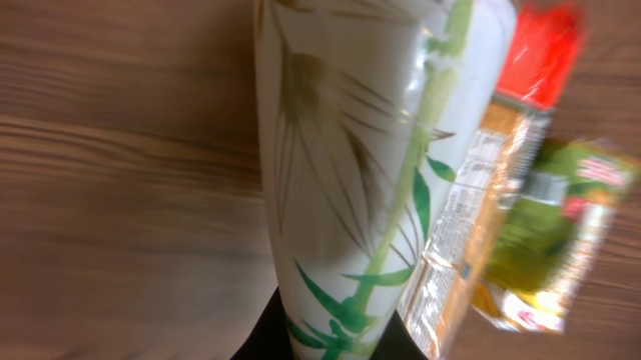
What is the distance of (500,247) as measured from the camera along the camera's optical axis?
0.226 metres

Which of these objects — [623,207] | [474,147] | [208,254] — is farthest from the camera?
[623,207]

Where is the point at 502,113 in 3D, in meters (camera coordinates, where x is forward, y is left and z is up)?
(0.181, -0.101, 0.038)

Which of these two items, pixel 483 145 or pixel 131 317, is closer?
pixel 483 145

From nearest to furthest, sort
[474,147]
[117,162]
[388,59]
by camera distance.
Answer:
[388,59]
[474,147]
[117,162]

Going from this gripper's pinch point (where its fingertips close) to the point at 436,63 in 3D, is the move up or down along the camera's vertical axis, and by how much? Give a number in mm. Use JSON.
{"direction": "up", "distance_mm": 59}

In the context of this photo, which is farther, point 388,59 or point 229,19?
point 229,19

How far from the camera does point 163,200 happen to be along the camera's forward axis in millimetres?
215

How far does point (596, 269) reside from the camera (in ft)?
0.890

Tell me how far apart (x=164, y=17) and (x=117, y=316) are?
20.7 cm

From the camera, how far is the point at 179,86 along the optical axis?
0.198 metres

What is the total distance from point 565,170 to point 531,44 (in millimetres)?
80

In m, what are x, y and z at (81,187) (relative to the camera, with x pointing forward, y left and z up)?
(0.207, 0.154, -0.004)

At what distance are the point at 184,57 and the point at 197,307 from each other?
0.174 meters

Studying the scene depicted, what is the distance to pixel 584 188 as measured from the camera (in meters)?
0.194

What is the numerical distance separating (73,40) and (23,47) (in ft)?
0.089

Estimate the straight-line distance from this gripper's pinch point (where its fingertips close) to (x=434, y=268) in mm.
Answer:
136

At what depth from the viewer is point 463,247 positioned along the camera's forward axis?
0.205 meters

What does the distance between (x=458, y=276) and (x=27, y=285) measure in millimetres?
290

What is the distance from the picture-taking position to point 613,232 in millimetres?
263

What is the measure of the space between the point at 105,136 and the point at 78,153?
0.067ft

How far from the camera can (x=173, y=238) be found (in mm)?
223

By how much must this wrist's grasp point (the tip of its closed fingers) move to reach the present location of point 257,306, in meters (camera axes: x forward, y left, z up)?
(0.150, 0.047, -0.061)

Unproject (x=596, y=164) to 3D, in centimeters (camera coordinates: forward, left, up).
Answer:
(19.3, -16.5, 1.0)

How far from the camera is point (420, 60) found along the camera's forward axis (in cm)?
6.7

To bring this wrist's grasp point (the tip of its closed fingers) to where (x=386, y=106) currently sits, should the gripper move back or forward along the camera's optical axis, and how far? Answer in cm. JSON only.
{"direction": "back", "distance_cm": 2.7}

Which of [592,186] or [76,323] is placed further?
[76,323]
